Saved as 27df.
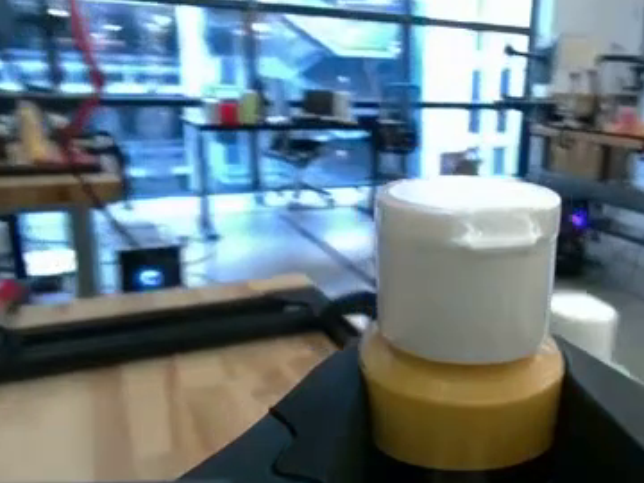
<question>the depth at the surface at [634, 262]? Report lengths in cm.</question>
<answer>321cm</answer>
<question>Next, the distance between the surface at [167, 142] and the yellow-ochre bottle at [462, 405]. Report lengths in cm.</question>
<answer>445cm</answer>
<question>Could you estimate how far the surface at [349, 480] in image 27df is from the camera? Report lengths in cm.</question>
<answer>8cm</answer>
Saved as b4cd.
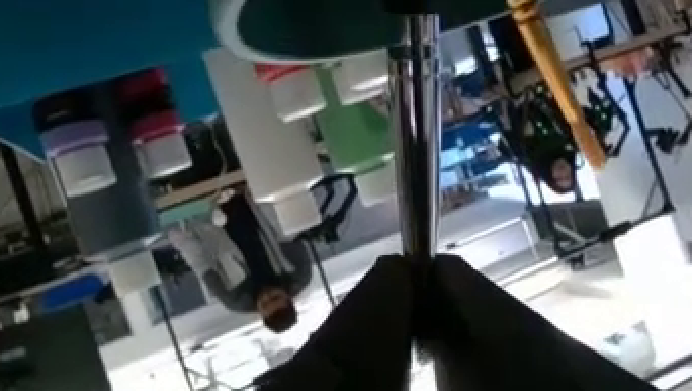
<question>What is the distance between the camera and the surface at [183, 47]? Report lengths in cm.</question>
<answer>29cm</answer>
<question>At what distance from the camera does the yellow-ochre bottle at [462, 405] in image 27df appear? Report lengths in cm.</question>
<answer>8cm</answer>
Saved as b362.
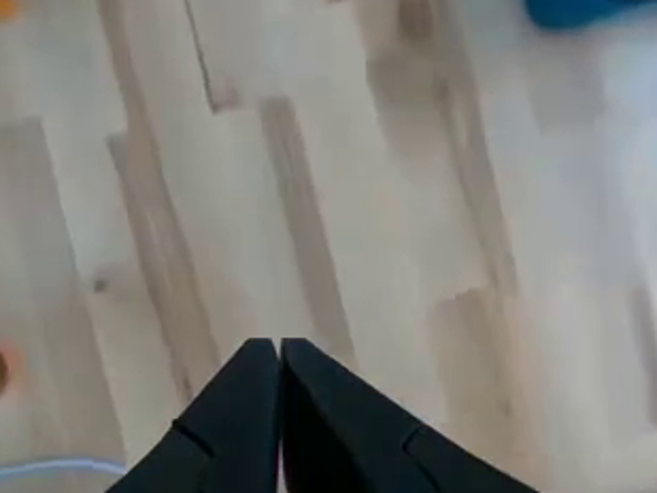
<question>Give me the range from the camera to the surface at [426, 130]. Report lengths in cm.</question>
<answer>39cm</answer>
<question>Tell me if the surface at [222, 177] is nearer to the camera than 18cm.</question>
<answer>no</answer>
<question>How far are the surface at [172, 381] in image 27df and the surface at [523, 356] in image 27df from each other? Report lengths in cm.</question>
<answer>46cm</answer>
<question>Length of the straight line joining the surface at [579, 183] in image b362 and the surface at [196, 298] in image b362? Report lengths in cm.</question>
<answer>22cm</answer>
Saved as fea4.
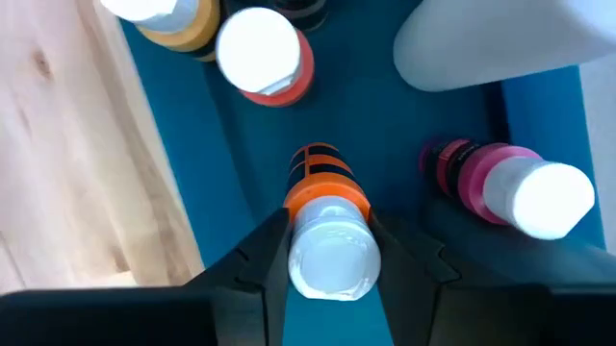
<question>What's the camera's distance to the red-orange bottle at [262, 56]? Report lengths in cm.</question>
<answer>10cm</answer>
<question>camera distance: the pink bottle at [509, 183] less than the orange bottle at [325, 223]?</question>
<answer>no</answer>
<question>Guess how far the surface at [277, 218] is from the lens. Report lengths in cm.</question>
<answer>10cm</answer>
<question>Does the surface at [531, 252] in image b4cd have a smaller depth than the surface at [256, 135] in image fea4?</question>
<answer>no</answer>
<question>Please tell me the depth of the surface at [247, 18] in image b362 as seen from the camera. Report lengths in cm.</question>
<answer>37cm</answer>
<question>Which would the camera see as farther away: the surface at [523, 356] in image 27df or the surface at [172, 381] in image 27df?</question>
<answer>the surface at [172, 381] in image 27df</answer>
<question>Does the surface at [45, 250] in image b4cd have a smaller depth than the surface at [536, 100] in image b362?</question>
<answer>no</answer>
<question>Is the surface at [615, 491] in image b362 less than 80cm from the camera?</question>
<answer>yes</answer>
